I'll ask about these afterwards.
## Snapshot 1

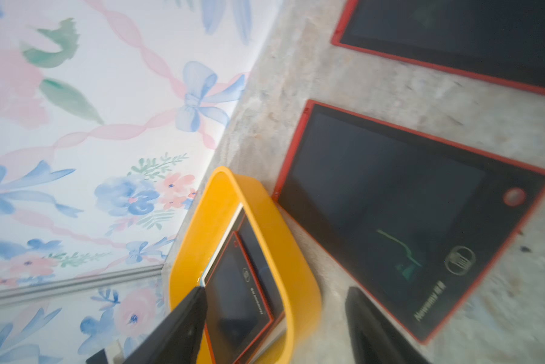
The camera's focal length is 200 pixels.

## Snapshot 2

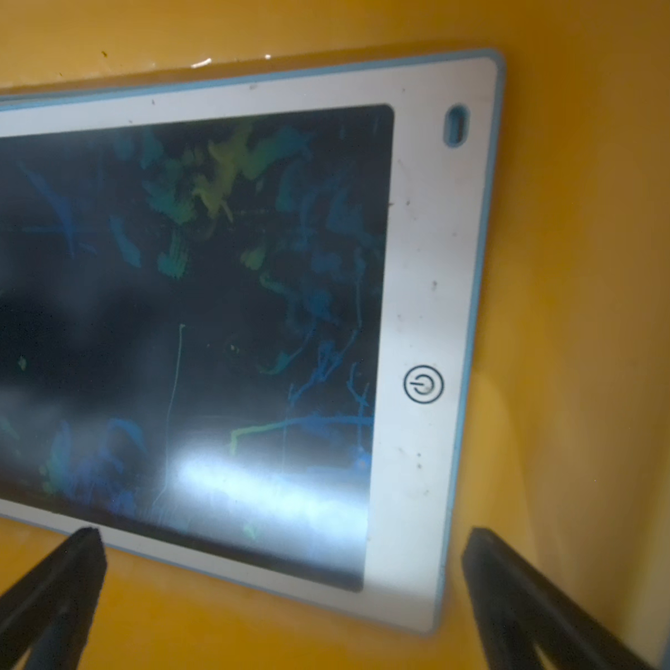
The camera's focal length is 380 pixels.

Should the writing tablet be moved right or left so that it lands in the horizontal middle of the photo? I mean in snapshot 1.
Left.
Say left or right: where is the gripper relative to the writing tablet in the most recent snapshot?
Right.
